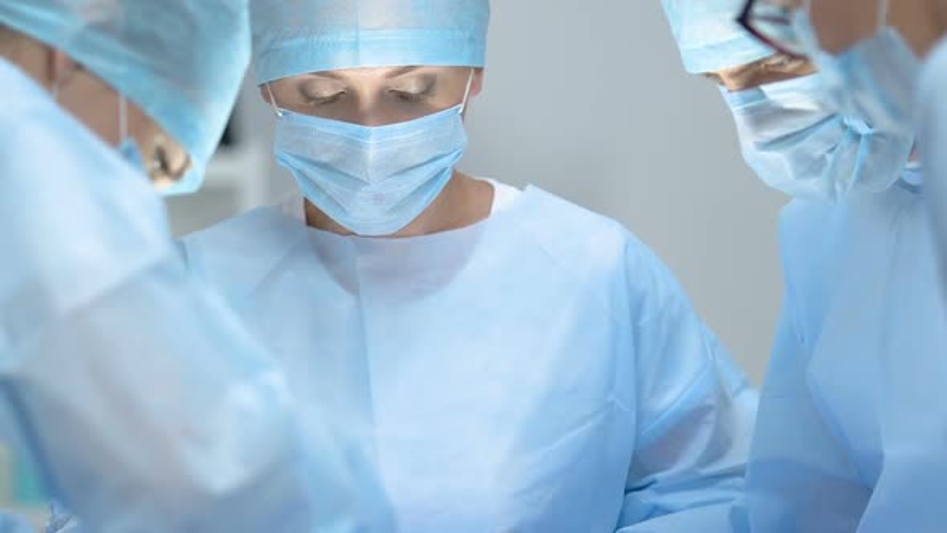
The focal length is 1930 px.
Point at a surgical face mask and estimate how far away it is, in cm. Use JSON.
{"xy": [373, 166], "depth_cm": 139.2}
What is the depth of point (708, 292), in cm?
175.7
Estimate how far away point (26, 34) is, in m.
1.085
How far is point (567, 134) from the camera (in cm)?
170.6
